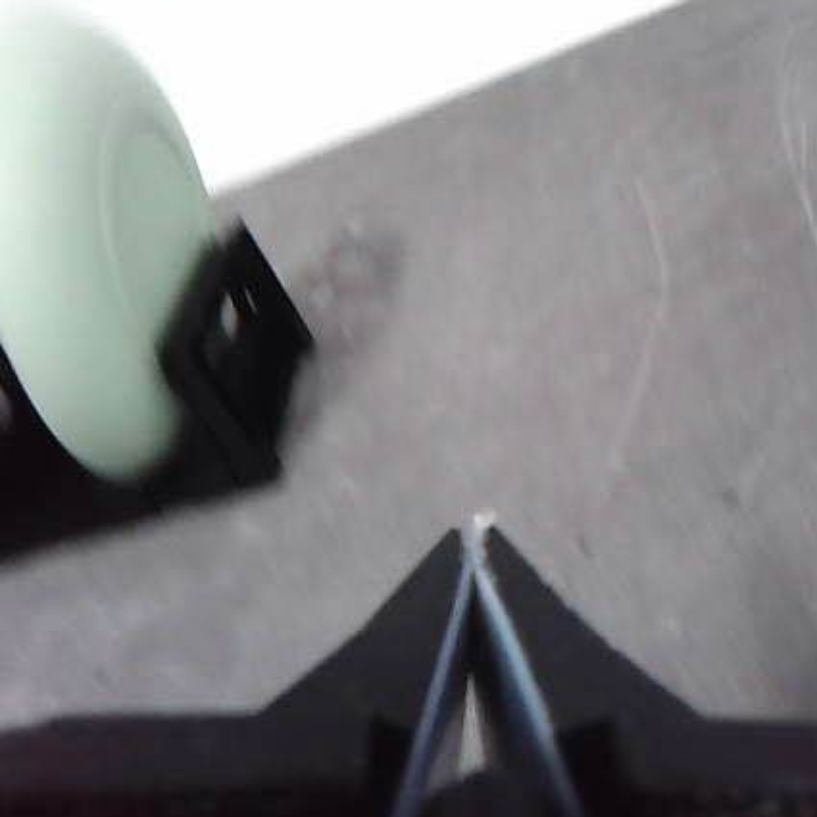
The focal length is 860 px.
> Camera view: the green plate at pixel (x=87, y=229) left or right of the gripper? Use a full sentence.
To center on the green plate at pixel (x=87, y=229), the arm must translate left.
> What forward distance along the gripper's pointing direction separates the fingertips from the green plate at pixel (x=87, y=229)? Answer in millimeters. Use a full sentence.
Moving straight along its axis, the tool tip reaches the level of the green plate at pixel (x=87, y=229) after 208 mm.
